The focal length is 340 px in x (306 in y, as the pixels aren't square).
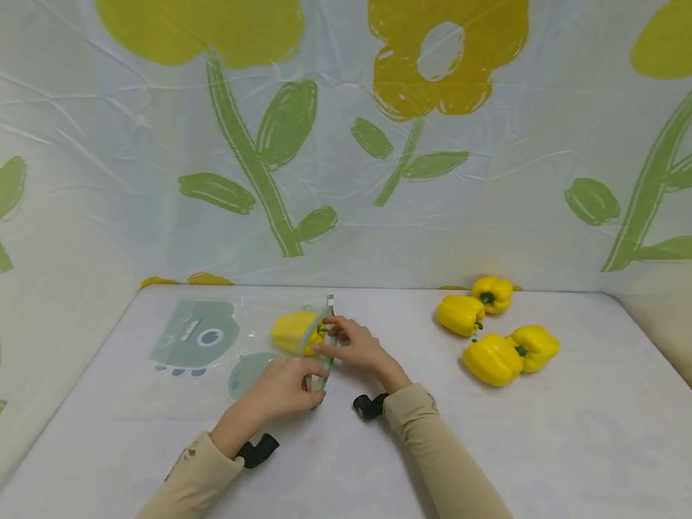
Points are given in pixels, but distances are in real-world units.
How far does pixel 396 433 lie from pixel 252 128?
0.50m

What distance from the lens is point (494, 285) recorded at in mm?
635

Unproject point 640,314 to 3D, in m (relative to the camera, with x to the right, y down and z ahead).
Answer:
(0.574, 0.119, 0.655)

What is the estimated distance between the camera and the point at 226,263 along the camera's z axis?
66.9 centimetres

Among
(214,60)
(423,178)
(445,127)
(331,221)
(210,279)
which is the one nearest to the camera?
(214,60)

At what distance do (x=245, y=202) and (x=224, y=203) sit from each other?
3.4 centimetres

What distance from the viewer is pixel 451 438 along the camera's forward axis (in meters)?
0.39

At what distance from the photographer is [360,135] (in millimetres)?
458

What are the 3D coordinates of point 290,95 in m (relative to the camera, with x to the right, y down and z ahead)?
(-0.071, -0.234, 0.434)

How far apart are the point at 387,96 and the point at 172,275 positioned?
0.56 metres

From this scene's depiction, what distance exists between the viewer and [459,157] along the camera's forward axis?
48.5 cm

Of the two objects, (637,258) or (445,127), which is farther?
(637,258)

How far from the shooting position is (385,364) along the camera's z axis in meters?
0.48

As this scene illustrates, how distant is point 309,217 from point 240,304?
25.0 centimetres

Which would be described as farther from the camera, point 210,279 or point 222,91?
point 210,279

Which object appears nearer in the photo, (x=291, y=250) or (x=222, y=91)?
(x=222, y=91)

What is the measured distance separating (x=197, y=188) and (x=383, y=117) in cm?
29.7

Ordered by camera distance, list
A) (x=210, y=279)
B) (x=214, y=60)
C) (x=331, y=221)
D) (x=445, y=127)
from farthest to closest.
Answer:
(x=210, y=279), (x=331, y=221), (x=445, y=127), (x=214, y=60)

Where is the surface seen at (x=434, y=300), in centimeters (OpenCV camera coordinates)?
(18.2, 9.5, 69.6)

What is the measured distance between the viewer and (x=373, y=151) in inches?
18.61

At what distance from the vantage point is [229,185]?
1.733 ft

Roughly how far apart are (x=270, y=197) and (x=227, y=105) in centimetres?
15.6

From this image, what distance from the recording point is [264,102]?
44.3 cm
